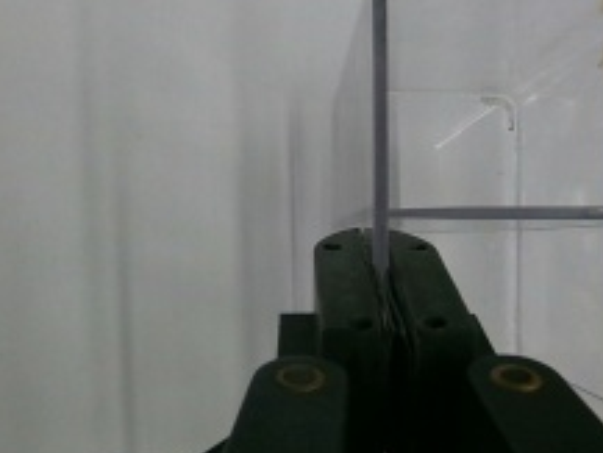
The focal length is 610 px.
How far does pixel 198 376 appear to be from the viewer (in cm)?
18.3

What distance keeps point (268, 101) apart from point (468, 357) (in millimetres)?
139

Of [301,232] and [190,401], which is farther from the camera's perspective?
[301,232]

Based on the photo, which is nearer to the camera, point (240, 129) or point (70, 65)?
point (70, 65)

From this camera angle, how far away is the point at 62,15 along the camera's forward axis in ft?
0.545

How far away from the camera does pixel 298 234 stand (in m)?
0.205

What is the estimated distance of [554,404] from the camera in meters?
0.066

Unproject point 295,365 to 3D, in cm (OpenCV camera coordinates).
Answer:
(-0.1, 1.7, 7.3)

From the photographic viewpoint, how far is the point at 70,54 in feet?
0.547

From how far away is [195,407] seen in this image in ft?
0.597

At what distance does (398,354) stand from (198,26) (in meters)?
0.139

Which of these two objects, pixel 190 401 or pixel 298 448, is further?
pixel 190 401

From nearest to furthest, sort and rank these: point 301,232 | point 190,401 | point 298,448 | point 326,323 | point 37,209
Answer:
point 298,448
point 326,323
point 37,209
point 190,401
point 301,232

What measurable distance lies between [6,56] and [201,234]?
0.071 m

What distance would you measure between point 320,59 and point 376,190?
0.130 metres

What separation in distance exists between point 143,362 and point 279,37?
0.113m

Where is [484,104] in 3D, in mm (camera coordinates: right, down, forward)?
(66, -44, 215)

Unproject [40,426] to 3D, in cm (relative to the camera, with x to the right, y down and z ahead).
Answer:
(-6.8, 5.3, 15.8)

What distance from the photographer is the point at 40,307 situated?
0.160 meters

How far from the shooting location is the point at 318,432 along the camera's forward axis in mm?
62

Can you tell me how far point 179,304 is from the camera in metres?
0.181

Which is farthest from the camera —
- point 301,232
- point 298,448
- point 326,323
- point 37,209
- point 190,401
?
point 301,232

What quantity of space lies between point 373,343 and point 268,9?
0.152 m
